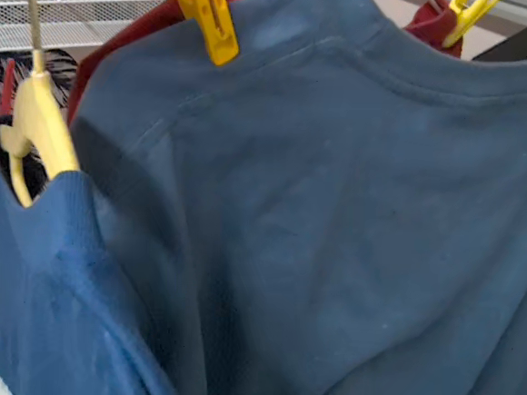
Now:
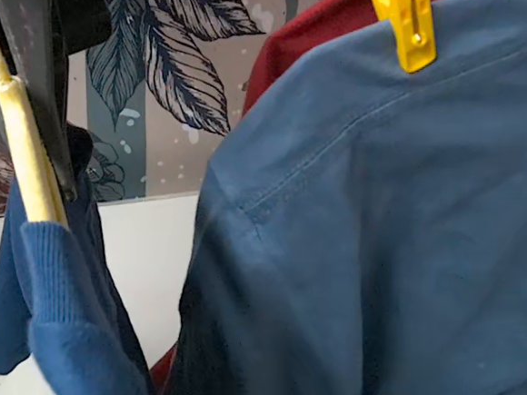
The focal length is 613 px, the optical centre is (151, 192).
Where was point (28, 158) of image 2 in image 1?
moved
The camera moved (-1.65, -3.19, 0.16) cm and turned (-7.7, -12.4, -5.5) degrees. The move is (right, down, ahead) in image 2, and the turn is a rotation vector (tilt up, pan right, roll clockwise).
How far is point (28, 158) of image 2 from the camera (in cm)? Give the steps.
Same point in image 1: it moved, so can't triangulate
Depth by eye ≈ 18.8 cm
